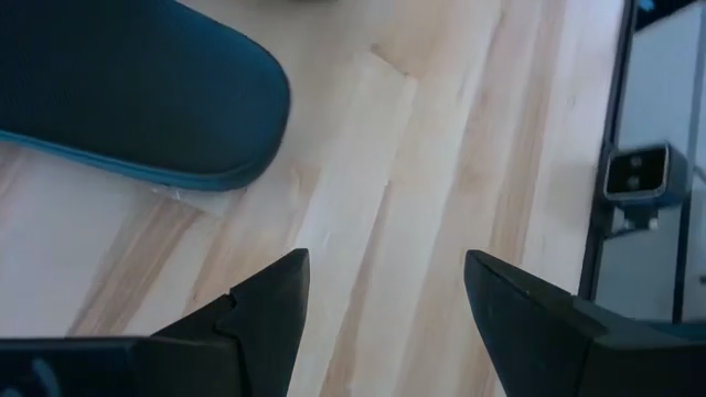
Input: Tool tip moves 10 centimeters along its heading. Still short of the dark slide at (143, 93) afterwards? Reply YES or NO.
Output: NO
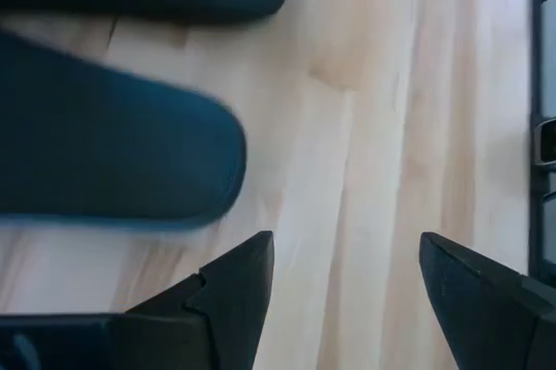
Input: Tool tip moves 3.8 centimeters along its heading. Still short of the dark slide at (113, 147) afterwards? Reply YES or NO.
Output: YES
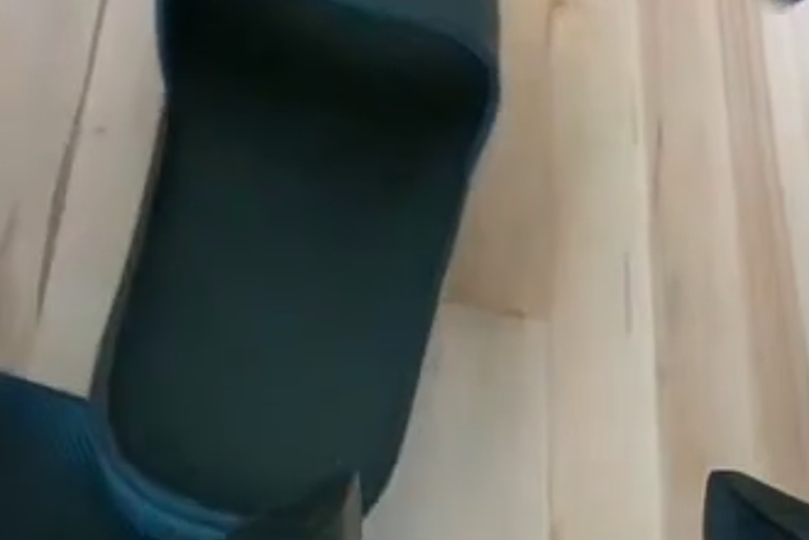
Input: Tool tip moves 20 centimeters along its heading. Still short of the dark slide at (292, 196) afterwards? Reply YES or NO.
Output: NO
